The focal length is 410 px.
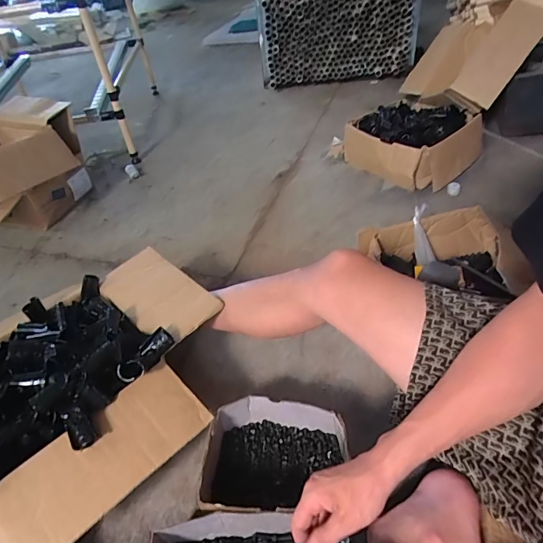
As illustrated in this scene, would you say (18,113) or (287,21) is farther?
(287,21)

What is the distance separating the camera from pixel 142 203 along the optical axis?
4.376 ft

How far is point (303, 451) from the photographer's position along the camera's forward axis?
0.650 meters

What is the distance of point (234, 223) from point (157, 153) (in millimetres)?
564

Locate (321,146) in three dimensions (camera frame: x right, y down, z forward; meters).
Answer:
(0.184, -0.459, 1.496)

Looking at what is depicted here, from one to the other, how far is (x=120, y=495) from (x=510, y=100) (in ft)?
5.153

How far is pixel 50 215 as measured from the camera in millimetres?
1245

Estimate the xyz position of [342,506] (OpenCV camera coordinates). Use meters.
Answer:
(0.074, 0.245, 0.426)

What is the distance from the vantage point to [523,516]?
1.321ft

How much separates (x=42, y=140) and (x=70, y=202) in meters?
0.217

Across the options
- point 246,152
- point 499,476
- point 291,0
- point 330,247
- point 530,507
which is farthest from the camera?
point 291,0

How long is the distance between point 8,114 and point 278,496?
1337 mm

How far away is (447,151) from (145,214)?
3.047 ft

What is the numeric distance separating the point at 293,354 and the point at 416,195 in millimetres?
665

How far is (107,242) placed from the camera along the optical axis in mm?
1159

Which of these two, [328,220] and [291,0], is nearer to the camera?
[328,220]

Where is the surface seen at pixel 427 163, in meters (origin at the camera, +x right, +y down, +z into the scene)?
(0.449, -0.309, 1.170)

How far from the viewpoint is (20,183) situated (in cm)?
111.1

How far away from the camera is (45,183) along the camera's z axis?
117.1 cm

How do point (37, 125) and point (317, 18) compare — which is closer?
point (37, 125)

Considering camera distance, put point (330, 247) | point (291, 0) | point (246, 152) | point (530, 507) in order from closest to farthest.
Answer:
point (530, 507)
point (330, 247)
point (246, 152)
point (291, 0)

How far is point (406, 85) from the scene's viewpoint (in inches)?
63.29

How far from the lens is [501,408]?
413mm
